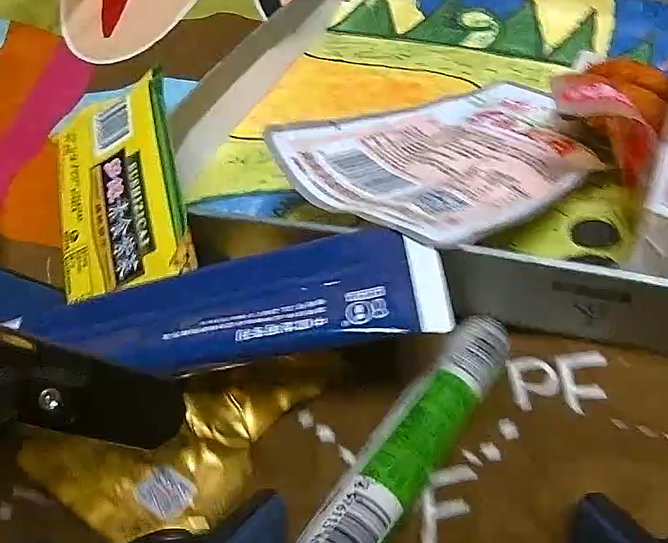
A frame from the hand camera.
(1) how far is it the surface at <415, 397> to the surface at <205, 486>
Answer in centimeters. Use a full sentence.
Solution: The actual distance between the surface at <415, 397> and the surface at <205, 486> is close to 6.2 centimeters.
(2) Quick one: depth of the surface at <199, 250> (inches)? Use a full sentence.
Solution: The range from the camera to the surface at <199, 250> is 9.1 inches.
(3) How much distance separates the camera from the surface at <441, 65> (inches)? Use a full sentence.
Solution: From the lens, the surface at <441, 65> is about 13.3 inches away.
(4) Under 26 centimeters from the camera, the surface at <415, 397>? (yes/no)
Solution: Yes.
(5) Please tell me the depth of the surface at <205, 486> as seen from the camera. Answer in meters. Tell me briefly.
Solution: The surface at <205, 486> sits 0.166 meters from the camera.
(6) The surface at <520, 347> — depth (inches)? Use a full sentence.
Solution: From the viewpoint of this photo, the surface at <520, 347> is 7.8 inches away.
